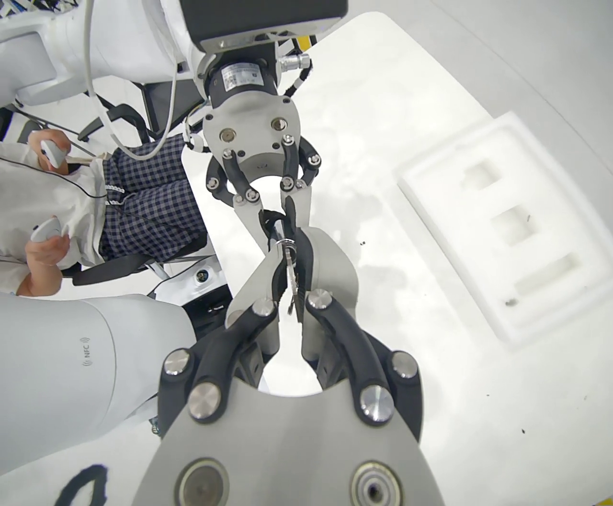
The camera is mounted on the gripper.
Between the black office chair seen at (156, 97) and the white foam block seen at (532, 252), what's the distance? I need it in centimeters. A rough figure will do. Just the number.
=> 145
